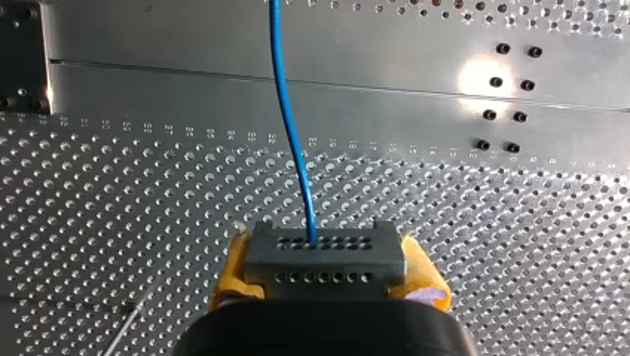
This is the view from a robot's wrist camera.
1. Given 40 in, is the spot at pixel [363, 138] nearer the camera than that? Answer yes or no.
Yes
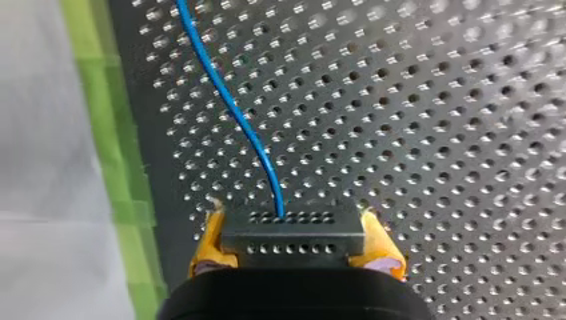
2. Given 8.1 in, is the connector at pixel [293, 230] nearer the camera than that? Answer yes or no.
Yes
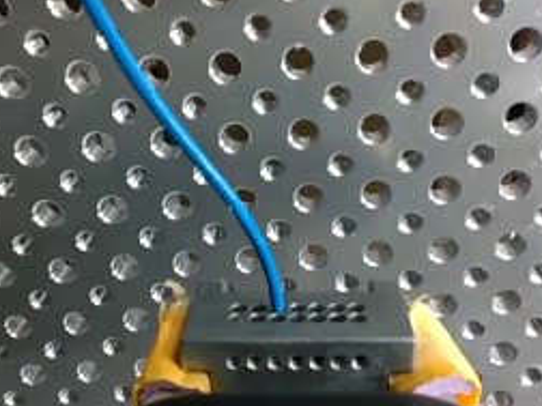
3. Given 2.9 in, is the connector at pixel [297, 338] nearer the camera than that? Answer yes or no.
No
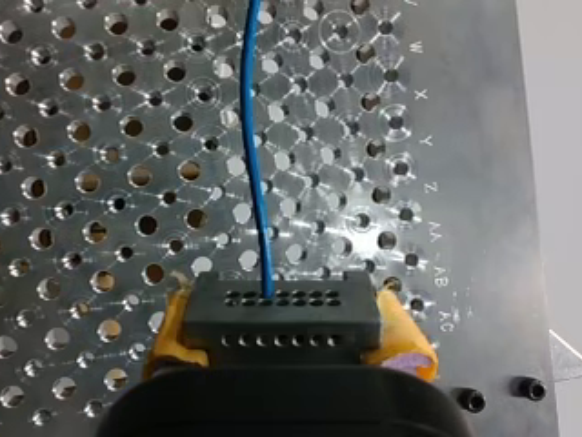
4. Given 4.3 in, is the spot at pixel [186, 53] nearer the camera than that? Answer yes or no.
No
